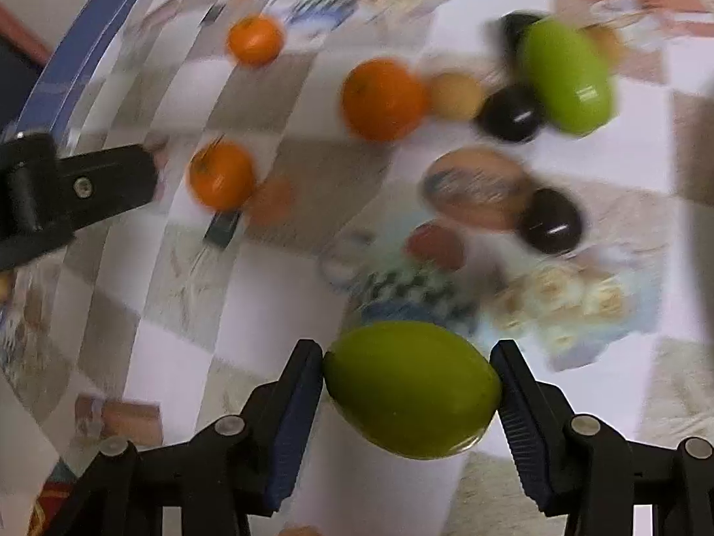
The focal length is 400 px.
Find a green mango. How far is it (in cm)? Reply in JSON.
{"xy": [409, 385], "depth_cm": 9.7}
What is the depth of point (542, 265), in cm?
15.9
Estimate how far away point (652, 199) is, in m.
0.154
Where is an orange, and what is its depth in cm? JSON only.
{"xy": [384, 99], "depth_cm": 16.2}
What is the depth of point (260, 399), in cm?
8.8
